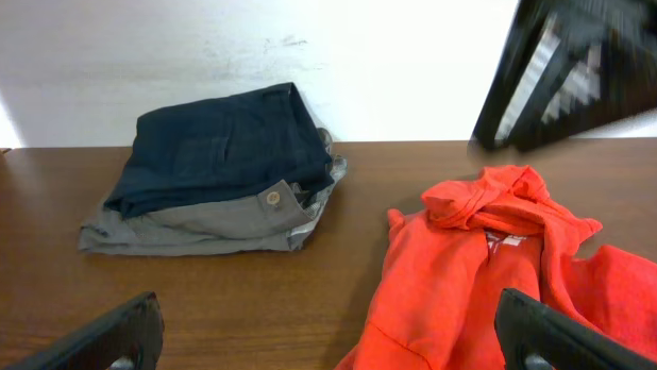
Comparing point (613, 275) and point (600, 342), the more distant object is point (613, 275).
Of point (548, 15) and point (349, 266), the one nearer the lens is point (548, 15).
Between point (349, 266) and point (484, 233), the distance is 14.6 cm.
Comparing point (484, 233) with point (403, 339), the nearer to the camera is point (403, 339).
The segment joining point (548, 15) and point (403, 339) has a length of 22.1 cm.
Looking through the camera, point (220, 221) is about 35.8 cm away.
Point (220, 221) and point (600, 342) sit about 33.6 cm from each other.
